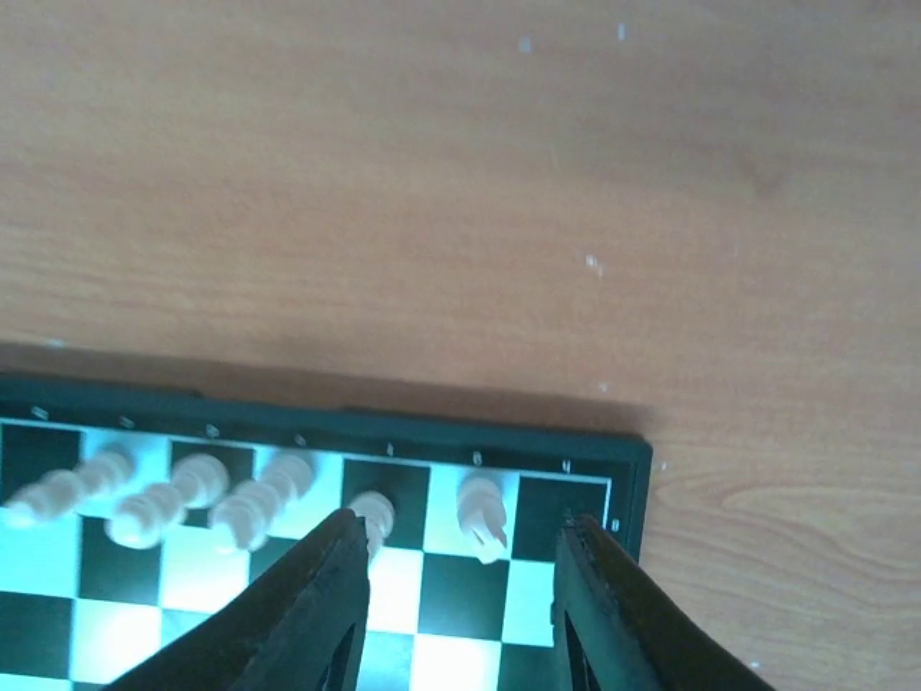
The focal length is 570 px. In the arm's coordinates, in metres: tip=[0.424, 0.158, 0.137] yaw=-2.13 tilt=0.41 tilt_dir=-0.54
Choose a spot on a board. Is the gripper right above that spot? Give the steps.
Board: pixel (432, 418)
Spot straight below the gripper: (471, 428)
Gap right in the picture ~ -0.015 m
Gap up in the picture ~ 0.001 m
Picture right, in the arm's axes = (cos(yaw), sin(yaw)) = (cos(-2.13), sin(-2.13)) = (-0.531, -0.848)
Picture up, in the arm's axes = (-sin(yaw), cos(yaw)) = (0.848, -0.531)
Move = gap right * picture right + gap up * picture up = -0.015 * (-0.531, -0.848) + 0.001 * (0.848, -0.531) = (0.009, 0.012) m
Goal = tip + move = (0.424, 0.158) + (0.009, 0.012) = (0.433, 0.170) m
Distance to move = sqrt(0.009**2 + 0.012**2) = 0.015 m
Lined up (within 0.02 m)? 0.015 < 0.02, so yes
